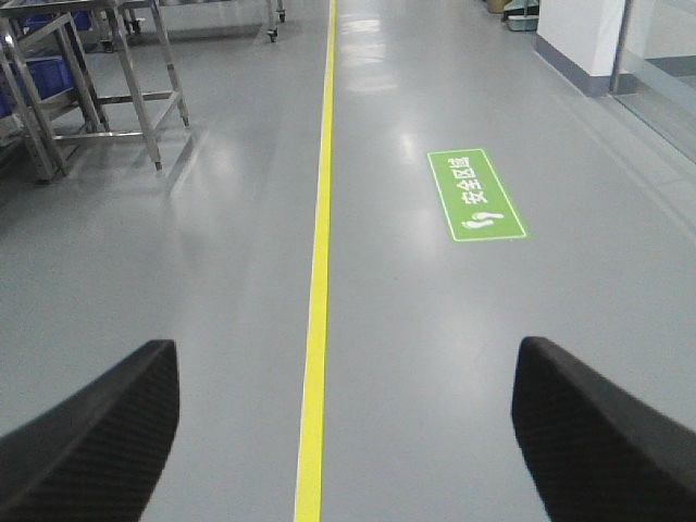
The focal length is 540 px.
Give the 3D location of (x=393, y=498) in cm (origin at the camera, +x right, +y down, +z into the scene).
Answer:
(9.7, 55.9, 118.0)

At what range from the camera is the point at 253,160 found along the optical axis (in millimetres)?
2680

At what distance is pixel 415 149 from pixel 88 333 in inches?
65.75

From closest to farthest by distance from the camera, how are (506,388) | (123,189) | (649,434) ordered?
1. (649,434)
2. (506,388)
3. (123,189)

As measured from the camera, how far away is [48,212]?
93.83 inches

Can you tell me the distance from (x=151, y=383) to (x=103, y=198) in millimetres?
2601

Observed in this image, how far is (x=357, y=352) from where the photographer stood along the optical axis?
5.068 feet

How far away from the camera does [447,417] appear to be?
1.344 m

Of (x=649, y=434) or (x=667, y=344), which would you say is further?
(x=667, y=344)

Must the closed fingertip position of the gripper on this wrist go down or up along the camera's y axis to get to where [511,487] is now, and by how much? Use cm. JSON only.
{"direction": "down", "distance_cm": 50.6}

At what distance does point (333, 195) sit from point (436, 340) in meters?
0.959

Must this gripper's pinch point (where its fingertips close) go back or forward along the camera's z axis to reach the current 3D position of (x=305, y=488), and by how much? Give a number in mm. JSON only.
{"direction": "forward", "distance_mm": 1090}

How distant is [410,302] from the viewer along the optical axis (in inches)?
67.31

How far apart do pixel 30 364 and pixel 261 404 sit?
738 mm

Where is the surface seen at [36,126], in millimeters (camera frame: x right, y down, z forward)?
(-1462, -545, 2532)

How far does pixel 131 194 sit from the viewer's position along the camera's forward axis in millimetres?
2470

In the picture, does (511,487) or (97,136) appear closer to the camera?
(511,487)

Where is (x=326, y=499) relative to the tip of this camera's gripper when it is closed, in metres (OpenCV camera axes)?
(-0.048, 0.535, 1.067)

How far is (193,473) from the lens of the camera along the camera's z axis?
4.135 ft

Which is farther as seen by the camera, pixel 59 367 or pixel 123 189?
pixel 123 189

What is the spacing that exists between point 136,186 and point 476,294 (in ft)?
5.497

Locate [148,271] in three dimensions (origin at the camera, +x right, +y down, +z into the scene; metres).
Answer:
(-0.725, 0.103, 1.951)

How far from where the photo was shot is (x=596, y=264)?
1807 mm

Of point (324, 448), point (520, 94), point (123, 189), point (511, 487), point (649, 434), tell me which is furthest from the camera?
point (520, 94)

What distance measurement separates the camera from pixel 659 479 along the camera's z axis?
0.228 feet

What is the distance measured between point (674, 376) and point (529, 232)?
726 millimetres

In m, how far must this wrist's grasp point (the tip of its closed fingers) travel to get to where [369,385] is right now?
1.372
